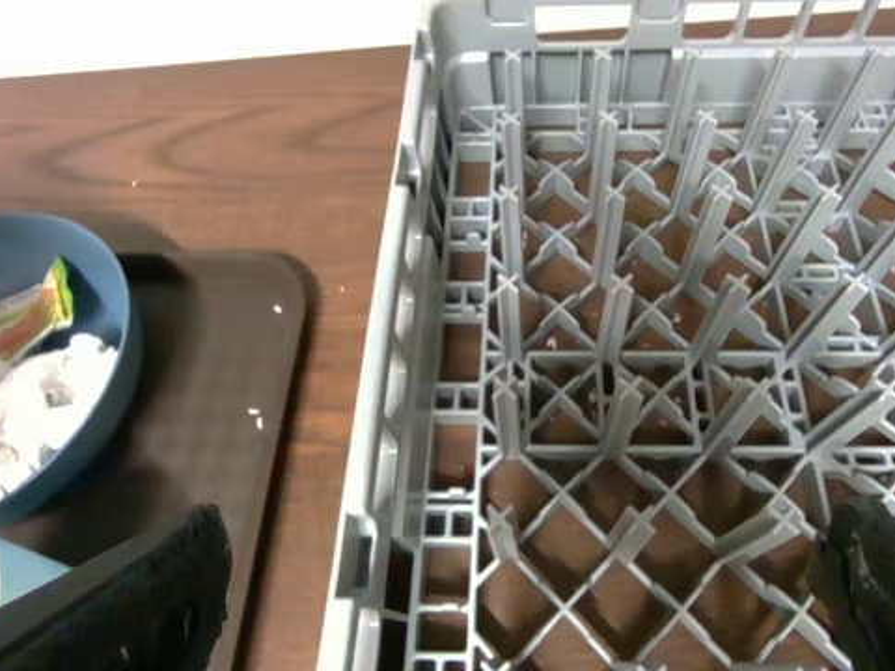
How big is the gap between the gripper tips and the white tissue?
355 millimetres
